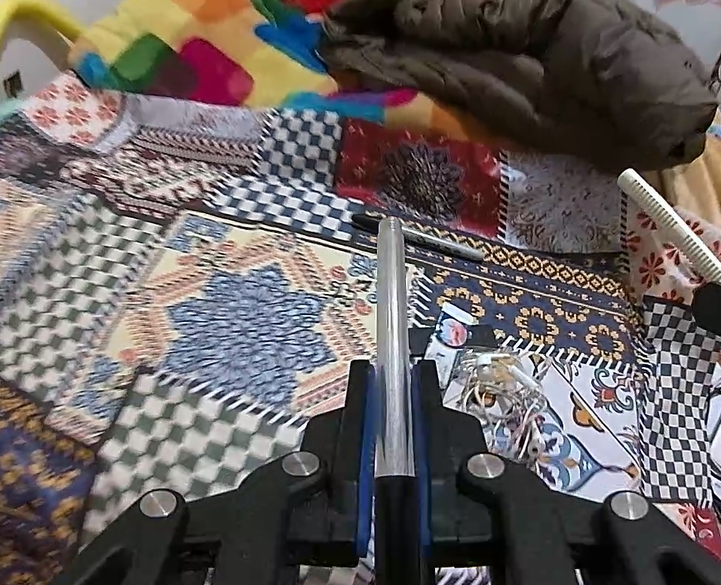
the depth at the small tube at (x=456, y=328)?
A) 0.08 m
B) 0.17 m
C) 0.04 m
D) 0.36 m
D
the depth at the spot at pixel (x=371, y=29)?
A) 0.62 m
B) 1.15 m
A
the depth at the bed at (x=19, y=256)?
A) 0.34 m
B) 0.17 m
A
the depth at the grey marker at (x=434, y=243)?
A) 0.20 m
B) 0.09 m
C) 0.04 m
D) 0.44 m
D
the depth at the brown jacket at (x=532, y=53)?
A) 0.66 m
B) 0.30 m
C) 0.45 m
C
